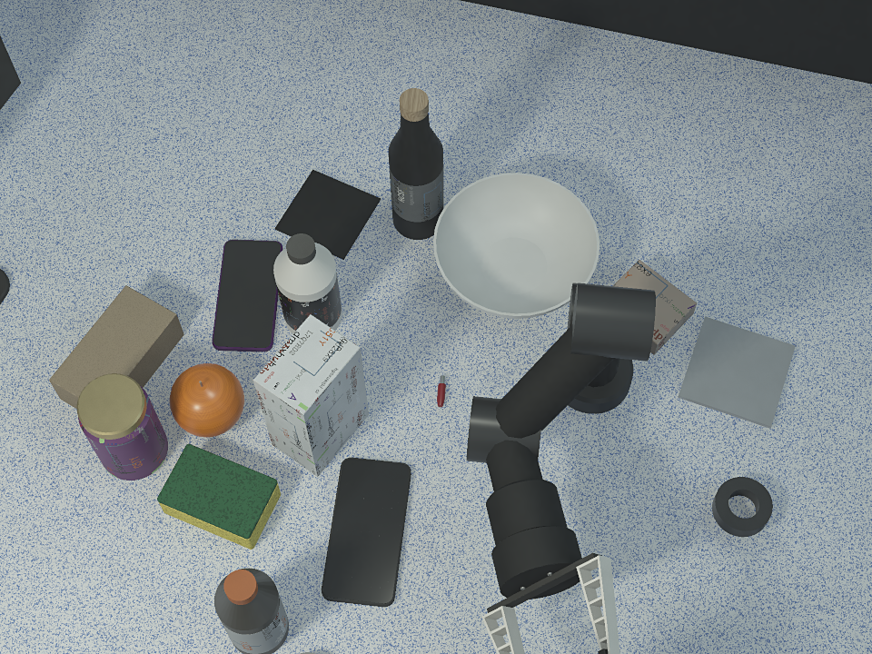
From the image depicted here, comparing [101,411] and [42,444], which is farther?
[42,444]

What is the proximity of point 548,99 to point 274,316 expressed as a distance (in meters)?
0.44

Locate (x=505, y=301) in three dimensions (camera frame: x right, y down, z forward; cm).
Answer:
(7.9, -2.9, 159.6)

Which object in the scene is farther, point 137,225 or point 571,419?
point 137,225

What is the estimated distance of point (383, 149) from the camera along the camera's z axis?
1.70 metres

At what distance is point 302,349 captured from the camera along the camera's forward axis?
1.39 m

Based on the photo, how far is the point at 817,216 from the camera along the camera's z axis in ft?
5.42

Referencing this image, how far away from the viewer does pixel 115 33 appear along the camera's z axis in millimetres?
1782

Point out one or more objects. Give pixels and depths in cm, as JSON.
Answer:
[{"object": "box", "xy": [313, 394], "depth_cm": 136.8}]

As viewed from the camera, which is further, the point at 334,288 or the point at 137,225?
the point at 137,225

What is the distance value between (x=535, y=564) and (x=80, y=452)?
1.744 feet

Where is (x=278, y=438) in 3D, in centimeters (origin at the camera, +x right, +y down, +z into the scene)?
(-16.6, 11.7, 148.5)

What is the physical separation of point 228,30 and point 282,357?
0.58 meters

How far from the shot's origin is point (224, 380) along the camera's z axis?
1486 mm

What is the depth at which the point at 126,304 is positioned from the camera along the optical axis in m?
1.55

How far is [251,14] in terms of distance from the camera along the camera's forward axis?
5.888ft

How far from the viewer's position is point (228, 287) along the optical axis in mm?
1604

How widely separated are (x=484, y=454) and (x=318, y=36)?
2.144 ft
